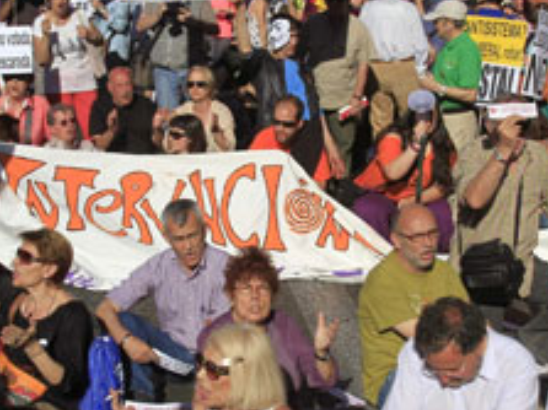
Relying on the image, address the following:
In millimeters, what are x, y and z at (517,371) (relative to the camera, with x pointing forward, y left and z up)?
(4403, -882, -606)

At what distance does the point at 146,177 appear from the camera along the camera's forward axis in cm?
820

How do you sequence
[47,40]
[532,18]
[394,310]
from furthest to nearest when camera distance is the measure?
[532,18] > [47,40] > [394,310]

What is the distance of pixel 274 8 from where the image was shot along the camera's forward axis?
13.8m

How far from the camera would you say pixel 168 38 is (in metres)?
11.1

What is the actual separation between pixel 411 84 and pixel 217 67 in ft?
5.43

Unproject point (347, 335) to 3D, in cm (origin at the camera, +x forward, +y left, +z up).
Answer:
(726, -44, -77)

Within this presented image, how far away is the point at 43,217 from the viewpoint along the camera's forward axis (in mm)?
8271

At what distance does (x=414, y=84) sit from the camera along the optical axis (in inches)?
406

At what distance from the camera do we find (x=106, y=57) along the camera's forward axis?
38.6 feet

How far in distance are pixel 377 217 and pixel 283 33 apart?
2.27m

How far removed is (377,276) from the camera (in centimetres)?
554

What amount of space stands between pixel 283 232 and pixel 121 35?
15.4 ft

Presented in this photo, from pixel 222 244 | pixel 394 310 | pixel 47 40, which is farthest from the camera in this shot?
pixel 47 40

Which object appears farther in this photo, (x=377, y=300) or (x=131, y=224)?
(x=131, y=224)

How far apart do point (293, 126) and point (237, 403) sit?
4108 mm

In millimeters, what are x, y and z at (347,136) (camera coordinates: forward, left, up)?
(10023, -606, 564)

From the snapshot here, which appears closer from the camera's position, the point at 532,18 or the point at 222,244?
the point at 222,244

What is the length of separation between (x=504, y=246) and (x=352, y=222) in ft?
6.06

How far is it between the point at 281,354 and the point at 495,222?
7.02 ft

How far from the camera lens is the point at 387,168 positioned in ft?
26.3

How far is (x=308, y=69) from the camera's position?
1029cm
